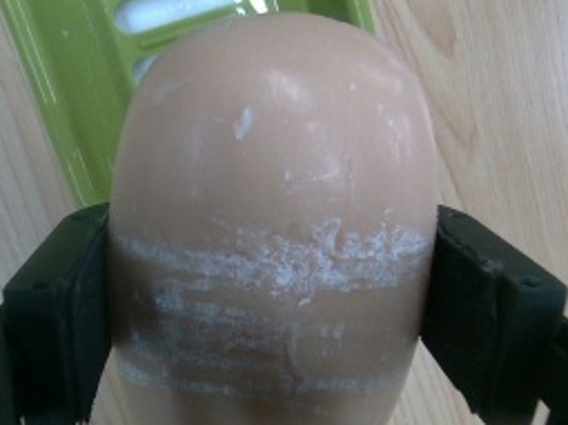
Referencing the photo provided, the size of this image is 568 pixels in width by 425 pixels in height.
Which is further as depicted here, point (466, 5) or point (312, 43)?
point (466, 5)

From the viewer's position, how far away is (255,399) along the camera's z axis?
6.7cm

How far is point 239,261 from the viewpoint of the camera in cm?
6.2

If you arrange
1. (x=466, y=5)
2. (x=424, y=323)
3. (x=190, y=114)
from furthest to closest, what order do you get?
(x=466, y=5), (x=424, y=323), (x=190, y=114)

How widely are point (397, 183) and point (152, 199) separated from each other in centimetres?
3.3

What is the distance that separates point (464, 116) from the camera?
0.597 feet

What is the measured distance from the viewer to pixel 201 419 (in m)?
0.07

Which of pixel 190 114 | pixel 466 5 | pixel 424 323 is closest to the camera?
pixel 190 114

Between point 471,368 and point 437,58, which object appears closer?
point 471,368

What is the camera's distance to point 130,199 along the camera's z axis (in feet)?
0.22

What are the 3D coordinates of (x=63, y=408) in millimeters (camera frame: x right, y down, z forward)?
(-31, 28, 64)

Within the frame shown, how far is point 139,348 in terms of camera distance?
70 millimetres

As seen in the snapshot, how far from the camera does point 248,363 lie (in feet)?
0.21

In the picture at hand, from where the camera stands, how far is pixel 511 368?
0.07m

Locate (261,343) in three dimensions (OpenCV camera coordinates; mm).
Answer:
(-3, 18, 64)

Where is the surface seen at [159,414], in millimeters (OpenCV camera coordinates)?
(-20, 32, 74)

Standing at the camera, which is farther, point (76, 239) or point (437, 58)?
point (437, 58)

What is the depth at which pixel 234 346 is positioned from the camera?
65 mm

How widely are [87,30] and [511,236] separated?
0.17 meters

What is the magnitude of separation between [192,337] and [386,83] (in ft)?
0.14
